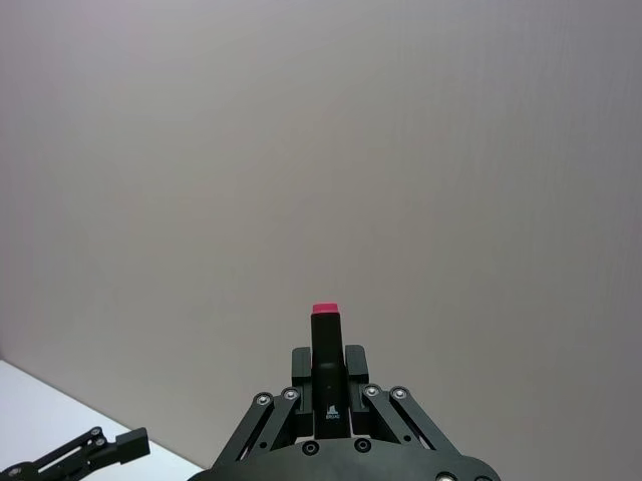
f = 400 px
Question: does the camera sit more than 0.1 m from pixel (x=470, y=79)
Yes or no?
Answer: yes

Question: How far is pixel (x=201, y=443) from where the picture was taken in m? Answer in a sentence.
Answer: It's about 0.477 m away.

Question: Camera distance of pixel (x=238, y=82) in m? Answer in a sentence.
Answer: It's roughly 0.371 m from the lens.

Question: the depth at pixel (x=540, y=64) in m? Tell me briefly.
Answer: Estimated at 0.244 m.

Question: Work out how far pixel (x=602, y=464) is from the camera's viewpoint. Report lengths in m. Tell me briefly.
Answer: Roughly 0.262 m from the viewpoint.

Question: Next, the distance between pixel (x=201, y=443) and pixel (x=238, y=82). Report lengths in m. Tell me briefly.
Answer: roughly 0.416 m

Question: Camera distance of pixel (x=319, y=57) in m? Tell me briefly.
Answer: 0.323 m or so.

